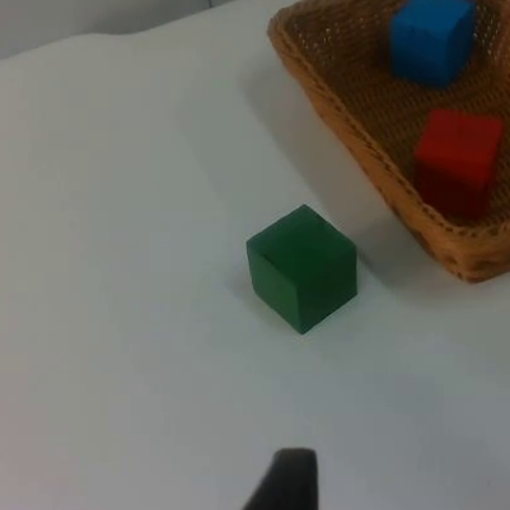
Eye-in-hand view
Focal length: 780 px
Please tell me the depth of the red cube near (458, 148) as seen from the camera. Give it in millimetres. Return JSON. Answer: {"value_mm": 509}
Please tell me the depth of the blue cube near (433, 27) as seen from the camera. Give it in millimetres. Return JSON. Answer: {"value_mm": 601}
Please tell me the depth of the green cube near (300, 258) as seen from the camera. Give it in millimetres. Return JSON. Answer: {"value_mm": 470}
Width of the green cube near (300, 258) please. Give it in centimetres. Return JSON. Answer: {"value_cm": 6.9}
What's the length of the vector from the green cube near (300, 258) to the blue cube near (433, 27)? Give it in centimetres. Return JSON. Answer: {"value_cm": 24.3}
